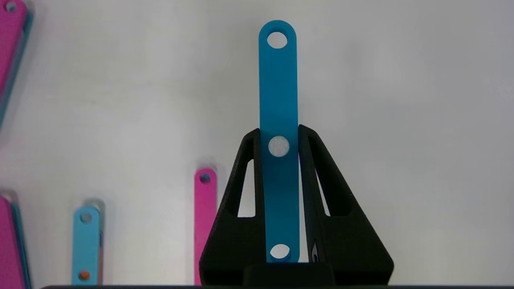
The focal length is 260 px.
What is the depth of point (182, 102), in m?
0.237
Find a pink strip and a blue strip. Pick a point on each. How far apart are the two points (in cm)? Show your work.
Pink strip: pixel (204, 187), depth ≈ 23.3 cm
Blue strip: pixel (86, 229), depth ≈ 21.7 cm
Offset across the image ≈ 10.1 cm
Depth offset = 23.3 - 21.7 = 1.6 cm
Distance = √(offset across the image² + depth offset²) = √(10.1² + 1.6²) = 10.2 cm
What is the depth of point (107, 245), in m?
0.229
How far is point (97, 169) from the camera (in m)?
0.227
